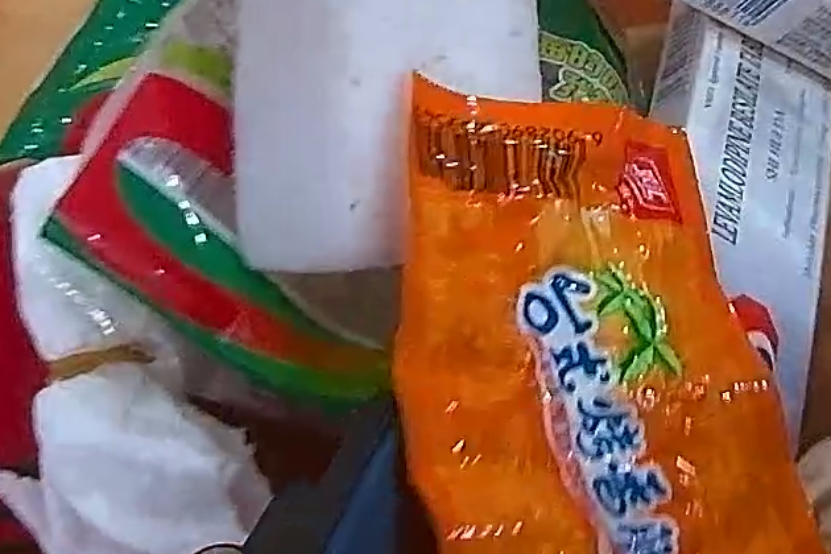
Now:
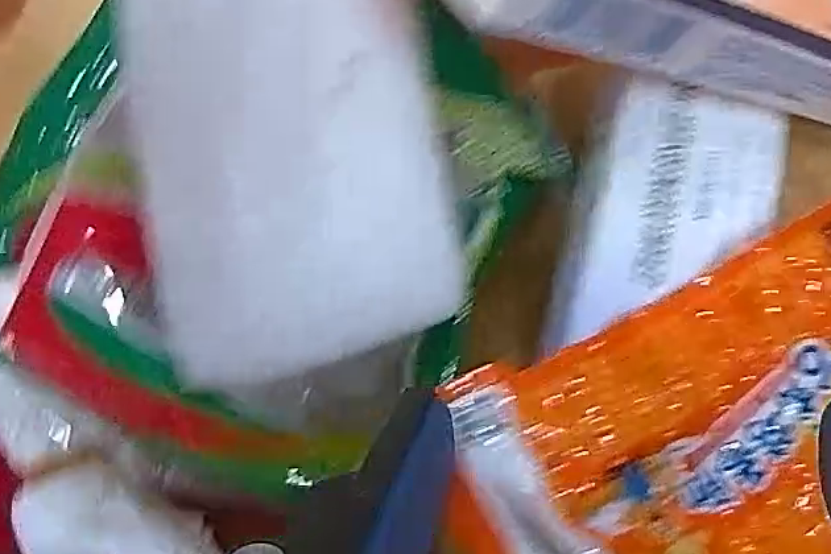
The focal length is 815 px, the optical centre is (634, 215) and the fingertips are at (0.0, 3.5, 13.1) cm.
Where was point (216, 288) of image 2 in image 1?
[310, 168]
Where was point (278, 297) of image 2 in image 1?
[374, 185]
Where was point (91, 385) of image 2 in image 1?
[146, 270]
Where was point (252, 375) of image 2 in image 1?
[335, 265]
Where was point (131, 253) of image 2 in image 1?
[207, 141]
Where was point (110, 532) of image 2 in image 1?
[143, 438]
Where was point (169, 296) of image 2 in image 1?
[254, 174]
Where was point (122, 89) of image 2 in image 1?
out of view
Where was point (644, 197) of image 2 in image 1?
[722, 150]
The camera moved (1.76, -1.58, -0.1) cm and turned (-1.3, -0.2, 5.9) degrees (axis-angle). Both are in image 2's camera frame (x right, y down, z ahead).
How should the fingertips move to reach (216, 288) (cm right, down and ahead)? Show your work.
In image 1: (310, 168)
Lens distortion: too large to triangulate
Depth ≈ 11.9 cm
Right of the camera ≈ -6.8 cm
Down from the camera ≈ 1.2 cm
From the fingertips = (right, down, depth) - fingertips = (-6.8, 1.2, 11.9) - (0.0, 3.5, 13.1) = (-6.8, -2.3, -1.2) cm
Would closing now pinch that exact spot? no
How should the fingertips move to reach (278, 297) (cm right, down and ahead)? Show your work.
In image 1: (374, 185)
Lens distortion: noticeable, but triangulation still works here
Without the rotation = (374, 185) rotated by (1.3, 0.2, -5.9) degrees = (374, 193)
Shift in y = 193 - 297 = -104 px
Pixels from centre = 193 - 215 = -22 px
Depth = (focal length * move down - pixels from centre * move ahead) / shift = (815 * (-1.58) - (-22) * (-0.1)) / (-104) = (-1287.7 - 2.2) / (-104) = -1289.9 / (-104) = 12.4 cm
Right of the camera ≈ -5.8 cm
Down from the camera ≈ 1.3 cm
From the fingertips = (right, down, depth) - fingertips = (-5.8, 1.3, 12.4) - (0.0, 3.5, 13.1) = (-5.8, -2.2, -0.7) cm
Would closing now pinch that exact spot? no
